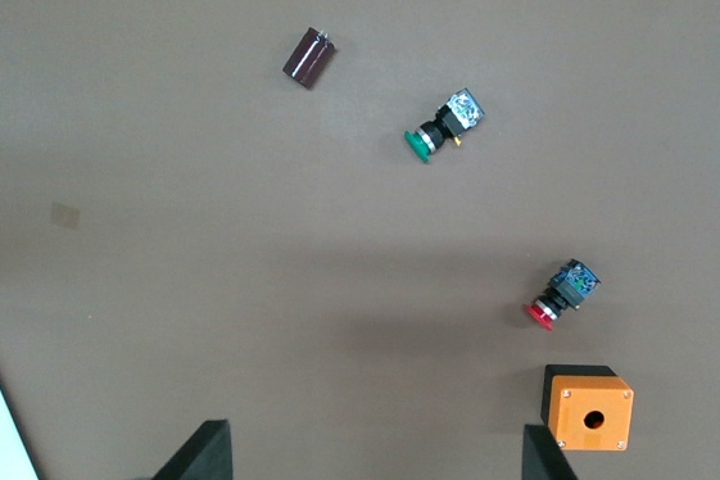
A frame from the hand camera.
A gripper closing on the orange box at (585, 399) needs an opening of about ninety-three millimetres.
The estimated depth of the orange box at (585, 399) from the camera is five hundred seventeen millimetres.
